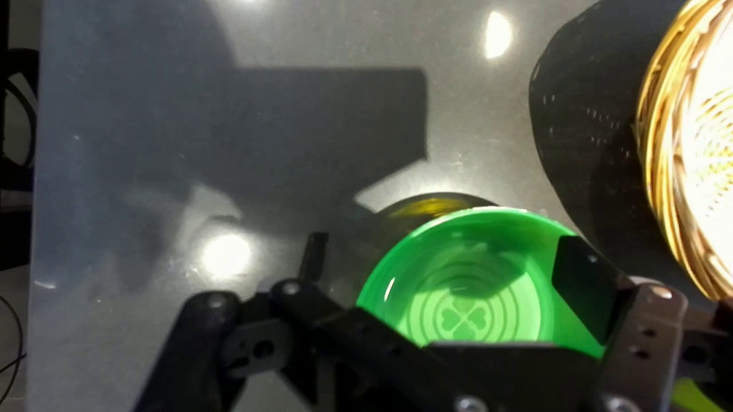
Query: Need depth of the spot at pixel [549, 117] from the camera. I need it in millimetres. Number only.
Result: 220
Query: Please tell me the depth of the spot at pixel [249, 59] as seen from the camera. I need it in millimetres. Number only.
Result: 214
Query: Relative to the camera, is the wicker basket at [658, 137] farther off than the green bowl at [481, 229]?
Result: no
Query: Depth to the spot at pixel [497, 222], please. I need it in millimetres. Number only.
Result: 187
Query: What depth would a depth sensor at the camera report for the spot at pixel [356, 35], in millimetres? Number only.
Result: 215
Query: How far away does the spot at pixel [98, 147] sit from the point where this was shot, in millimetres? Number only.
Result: 214
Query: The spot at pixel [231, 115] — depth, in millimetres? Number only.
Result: 216
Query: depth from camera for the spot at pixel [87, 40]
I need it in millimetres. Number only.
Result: 211
